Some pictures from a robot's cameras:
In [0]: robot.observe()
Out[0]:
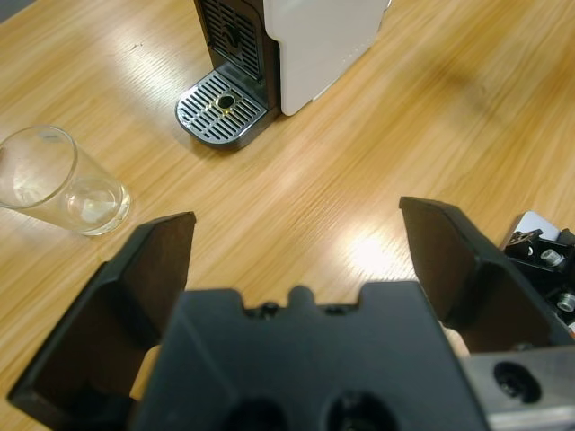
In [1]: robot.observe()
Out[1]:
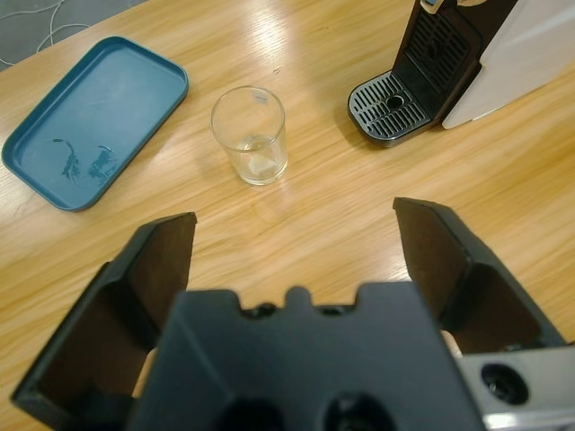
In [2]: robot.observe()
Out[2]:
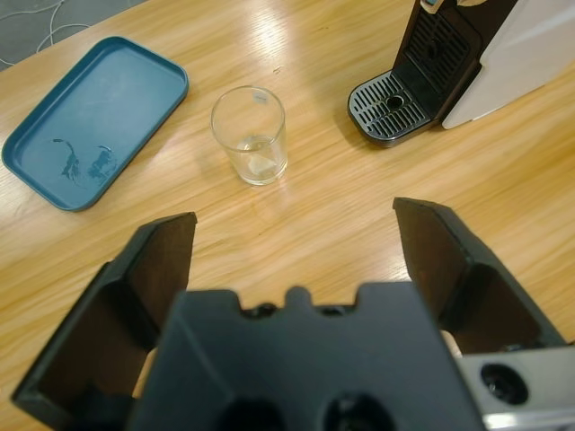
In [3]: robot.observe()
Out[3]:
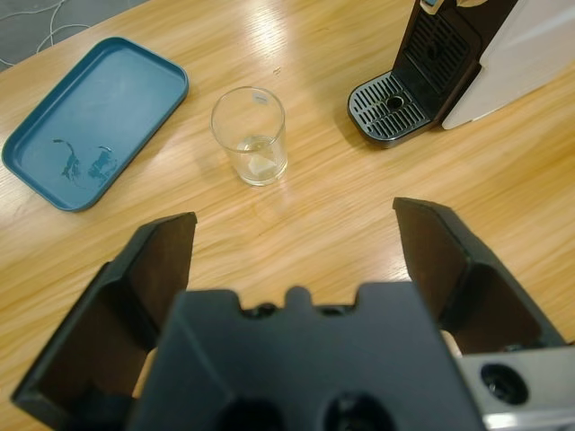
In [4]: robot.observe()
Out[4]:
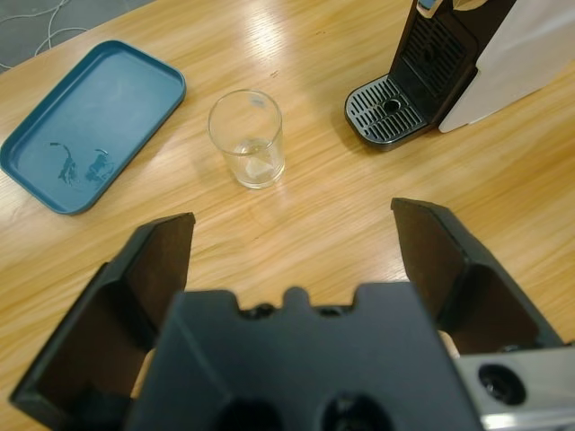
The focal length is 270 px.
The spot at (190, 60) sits 37.9 centimetres from the camera.
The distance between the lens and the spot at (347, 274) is 29.6 centimetres.
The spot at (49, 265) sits 31.2 centimetres from the camera.
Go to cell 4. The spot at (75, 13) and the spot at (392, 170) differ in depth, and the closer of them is the spot at (392, 170).
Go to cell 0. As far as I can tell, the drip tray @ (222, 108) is 28.9 centimetres from the camera.
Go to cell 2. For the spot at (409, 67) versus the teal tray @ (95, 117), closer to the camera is the spot at (409, 67).
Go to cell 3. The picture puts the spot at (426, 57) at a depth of 26.9 centimetres.
